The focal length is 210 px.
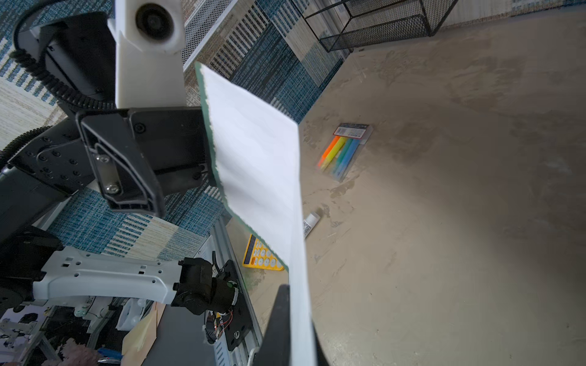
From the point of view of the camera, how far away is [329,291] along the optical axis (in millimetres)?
350

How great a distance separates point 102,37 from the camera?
18.1 cm

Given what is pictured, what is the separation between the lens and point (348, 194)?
42.3cm

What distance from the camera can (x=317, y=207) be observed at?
1.517ft

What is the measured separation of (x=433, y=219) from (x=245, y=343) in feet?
1.33

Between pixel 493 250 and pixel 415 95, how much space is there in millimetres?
308

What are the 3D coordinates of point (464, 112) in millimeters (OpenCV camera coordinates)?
(291, -107, 343)

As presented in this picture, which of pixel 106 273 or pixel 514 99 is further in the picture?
pixel 106 273

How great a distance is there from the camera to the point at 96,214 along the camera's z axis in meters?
0.59

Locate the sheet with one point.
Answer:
[257, 159]

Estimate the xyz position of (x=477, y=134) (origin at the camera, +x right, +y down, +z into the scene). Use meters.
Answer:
(0.286, -0.066, 0.314)

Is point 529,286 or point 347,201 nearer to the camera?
point 529,286

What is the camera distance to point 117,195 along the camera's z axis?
146 millimetres

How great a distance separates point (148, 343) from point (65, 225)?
41.3 cm

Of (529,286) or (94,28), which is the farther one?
(529,286)

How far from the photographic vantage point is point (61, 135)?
0.668ft

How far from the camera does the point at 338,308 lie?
32.8 centimetres

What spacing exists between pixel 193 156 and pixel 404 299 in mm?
308
